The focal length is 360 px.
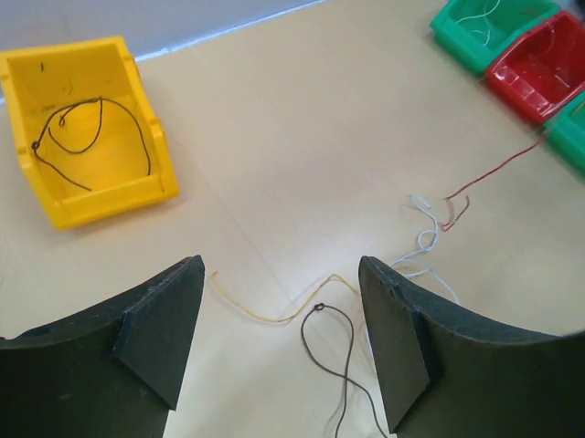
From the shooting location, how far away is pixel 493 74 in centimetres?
55.1

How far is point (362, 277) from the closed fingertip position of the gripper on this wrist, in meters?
0.034

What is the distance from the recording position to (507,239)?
461mm

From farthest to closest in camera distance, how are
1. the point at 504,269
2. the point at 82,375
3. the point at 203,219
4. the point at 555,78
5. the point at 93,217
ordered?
the point at 555,78
the point at 504,269
the point at 203,219
the point at 93,217
the point at 82,375

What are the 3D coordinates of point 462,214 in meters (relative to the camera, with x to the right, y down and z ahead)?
(0.218, -0.012, 0.463)

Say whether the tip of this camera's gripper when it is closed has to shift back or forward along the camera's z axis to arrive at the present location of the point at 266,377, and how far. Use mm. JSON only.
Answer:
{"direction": "forward", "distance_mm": 188}

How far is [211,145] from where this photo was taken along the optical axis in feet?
1.420

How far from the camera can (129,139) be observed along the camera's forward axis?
1.348ft

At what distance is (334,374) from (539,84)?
59.7cm

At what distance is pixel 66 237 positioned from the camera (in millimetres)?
355

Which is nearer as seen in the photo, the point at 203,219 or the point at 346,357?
the point at 346,357

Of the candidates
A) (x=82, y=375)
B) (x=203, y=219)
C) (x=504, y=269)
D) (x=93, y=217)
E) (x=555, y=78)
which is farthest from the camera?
(x=555, y=78)

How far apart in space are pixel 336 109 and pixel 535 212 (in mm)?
309

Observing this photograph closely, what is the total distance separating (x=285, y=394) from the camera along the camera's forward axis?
334 millimetres

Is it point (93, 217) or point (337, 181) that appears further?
point (337, 181)

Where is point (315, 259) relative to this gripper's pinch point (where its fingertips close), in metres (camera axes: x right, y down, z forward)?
(0.029, 0.023, 0.248)

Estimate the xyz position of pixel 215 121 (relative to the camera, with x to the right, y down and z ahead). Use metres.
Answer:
(-0.100, -0.129, 0.448)

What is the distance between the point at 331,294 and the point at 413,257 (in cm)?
11.4

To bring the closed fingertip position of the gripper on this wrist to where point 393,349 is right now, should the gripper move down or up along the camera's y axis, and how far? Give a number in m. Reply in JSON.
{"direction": "down", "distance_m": 0.019}

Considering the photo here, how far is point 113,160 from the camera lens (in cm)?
39.8

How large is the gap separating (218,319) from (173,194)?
5.30 inches

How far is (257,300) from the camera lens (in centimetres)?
36.6

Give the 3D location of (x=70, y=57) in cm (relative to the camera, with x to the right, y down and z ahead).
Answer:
(-23.0, -17.1, 36.3)

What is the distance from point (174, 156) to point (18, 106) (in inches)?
5.83

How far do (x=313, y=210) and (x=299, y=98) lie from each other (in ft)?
0.567

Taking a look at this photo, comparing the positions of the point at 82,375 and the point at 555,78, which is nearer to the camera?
the point at 82,375

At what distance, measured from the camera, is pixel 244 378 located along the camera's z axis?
33.3 centimetres
